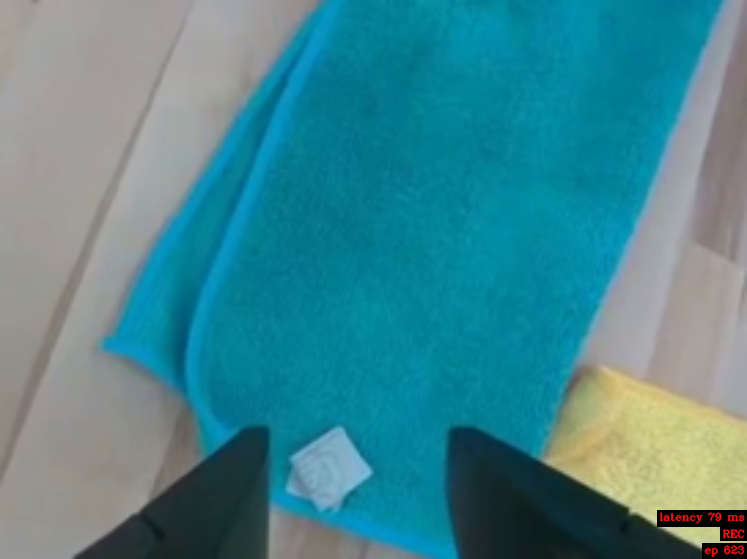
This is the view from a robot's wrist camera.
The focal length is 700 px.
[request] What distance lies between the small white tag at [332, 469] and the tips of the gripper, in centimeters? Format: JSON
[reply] {"result_cm": 12.7}
